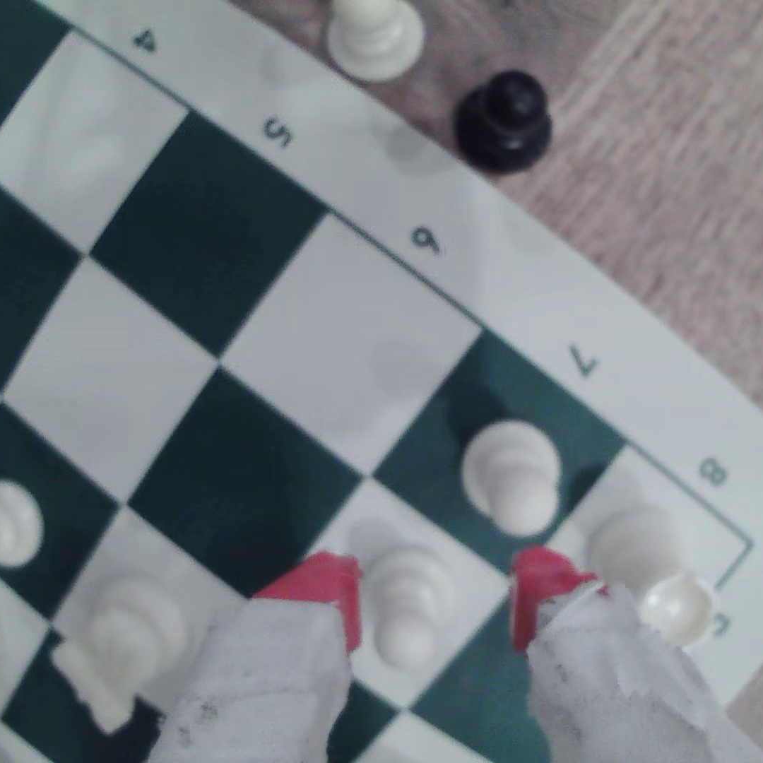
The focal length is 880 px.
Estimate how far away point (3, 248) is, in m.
0.17
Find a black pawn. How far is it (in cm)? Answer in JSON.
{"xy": [503, 120], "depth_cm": 13.7}
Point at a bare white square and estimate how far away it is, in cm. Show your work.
Pixel: (359, 330)
Endpoints: (272, 286), (424, 404)
Apparent span = √((424 − 272)² + (404 − 286)²) = 192 px
Real span ≈ 3.7 cm
Distance = focal length × real span / apparent span = 880 × 3.7 / 192 = 17.0 cm
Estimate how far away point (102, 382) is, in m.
0.17
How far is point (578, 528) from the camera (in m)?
0.17
